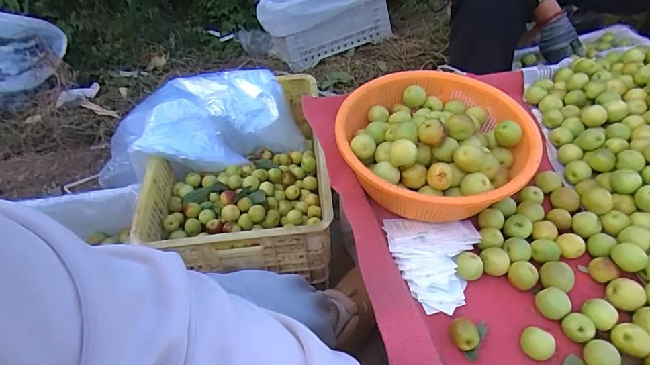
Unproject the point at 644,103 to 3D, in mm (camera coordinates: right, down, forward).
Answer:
(504, -124, 634)

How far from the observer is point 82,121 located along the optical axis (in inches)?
48.56

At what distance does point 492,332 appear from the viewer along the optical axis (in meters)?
0.46

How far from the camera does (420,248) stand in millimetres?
500

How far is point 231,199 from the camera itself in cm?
82.4

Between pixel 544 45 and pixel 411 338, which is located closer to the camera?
pixel 411 338

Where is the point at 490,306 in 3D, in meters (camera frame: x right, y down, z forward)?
(0.196, 0.148, 0.477)

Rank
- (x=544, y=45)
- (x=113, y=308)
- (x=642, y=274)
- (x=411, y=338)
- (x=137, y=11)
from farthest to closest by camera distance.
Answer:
(x=137, y=11) → (x=544, y=45) → (x=642, y=274) → (x=411, y=338) → (x=113, y=308)

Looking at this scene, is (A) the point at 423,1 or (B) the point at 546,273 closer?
(B) the point at 546,273

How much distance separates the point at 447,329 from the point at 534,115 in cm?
44.3

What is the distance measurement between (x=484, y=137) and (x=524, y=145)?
0.186 feet

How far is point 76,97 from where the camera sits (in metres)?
1.28

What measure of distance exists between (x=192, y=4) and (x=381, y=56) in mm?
880

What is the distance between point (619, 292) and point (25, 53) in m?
1.61

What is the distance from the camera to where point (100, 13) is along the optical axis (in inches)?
57.67

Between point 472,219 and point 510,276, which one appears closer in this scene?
point 510,276

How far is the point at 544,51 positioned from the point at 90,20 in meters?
1.50

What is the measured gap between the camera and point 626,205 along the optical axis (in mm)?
536

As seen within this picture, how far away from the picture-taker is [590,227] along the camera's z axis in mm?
518

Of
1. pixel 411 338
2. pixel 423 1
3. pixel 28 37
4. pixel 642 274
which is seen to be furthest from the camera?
pixel 423 1

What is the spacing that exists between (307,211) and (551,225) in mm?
473

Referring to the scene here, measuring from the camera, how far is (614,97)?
65.1 centimetres

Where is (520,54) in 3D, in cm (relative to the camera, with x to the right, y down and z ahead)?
(53.7, -35.1, 110.4)
